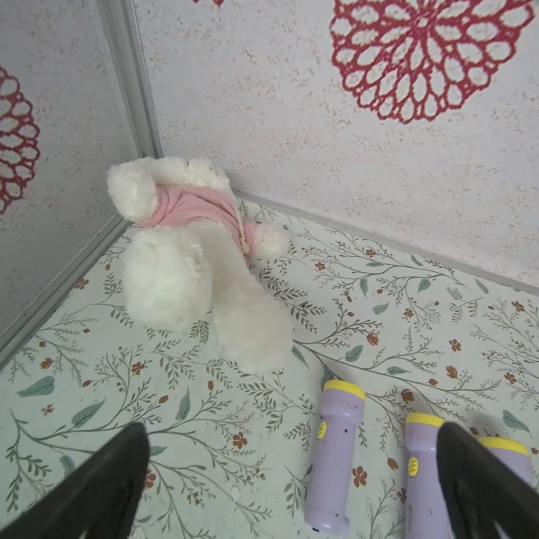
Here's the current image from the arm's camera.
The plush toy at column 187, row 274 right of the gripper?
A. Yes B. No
B
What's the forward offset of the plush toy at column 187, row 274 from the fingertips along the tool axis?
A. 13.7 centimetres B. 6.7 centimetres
A
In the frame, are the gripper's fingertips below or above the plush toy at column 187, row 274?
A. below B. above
A
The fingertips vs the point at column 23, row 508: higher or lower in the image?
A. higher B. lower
A
